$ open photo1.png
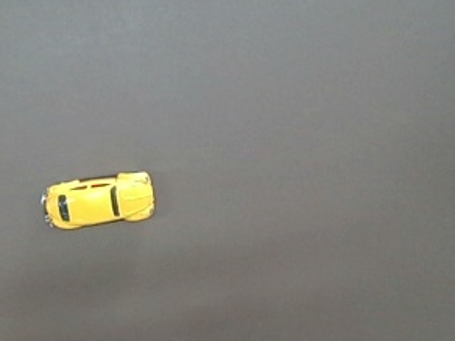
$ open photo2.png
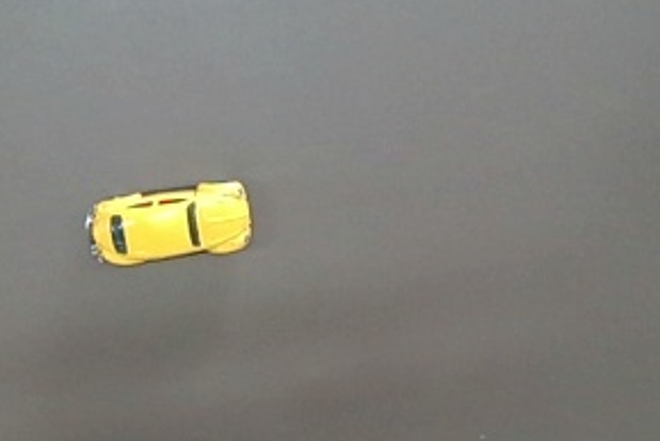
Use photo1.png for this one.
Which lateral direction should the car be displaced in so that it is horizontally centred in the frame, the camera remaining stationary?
right

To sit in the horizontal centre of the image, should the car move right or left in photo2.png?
right

